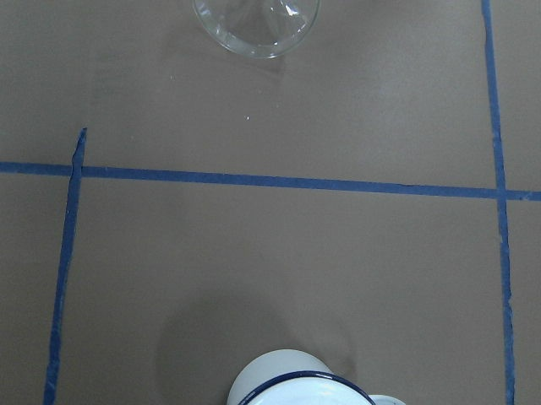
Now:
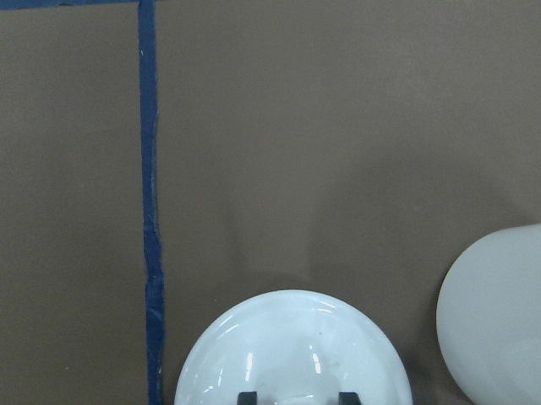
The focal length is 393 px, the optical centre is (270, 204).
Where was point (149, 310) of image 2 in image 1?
[47, 382]
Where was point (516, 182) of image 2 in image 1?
[293, 324]
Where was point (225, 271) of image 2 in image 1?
[99, 363]
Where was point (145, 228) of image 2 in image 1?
[52, 330]
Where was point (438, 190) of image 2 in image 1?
[243, 324]
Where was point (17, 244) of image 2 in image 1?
out of view
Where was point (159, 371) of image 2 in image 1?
out of view
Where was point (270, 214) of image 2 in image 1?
[134, 329]
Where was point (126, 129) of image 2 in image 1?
[49, 263]
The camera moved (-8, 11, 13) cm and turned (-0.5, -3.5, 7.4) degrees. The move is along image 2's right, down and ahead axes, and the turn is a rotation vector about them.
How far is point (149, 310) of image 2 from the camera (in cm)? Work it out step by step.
Same point in image 1: (47, 382)
Lens distortion: small
Without the rotation = (47, 382) rotated by (0.5, 3.5, -7.4) degrees = (102, 397)
Parallax in y = 397 − 310 = 87 px
Pixels from centre = 397 − 204 = 193 px
Depth = (focal length × move down − pixels from centre × move ahead) ÷ parallax = (393 × 11 − 193 × 13) ÷ 87 = (4323 − 2509) ÷ 87 = 1814 ÷ 87 = 20.9 cm
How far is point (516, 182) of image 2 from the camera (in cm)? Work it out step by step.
Same point in image 1: (293, 324)
Lens distortion: small
Without the rotation = (293, 324) rotated by (0.5, 3.5, -7.4) degrees = (332, 316)
Parallax in x = 332 − 516 = -184 px
Pixels from centre = 332 − 270 = 62 px
Depth = (focal length × move right − pixels from centre × move ahead) ÷ parallax = (393 × (-8) − 62 × 13) ÷ (-184) = (-3144 − 806) ÷ (-184) = -3950 ÷ (-184) = 21.5 cm
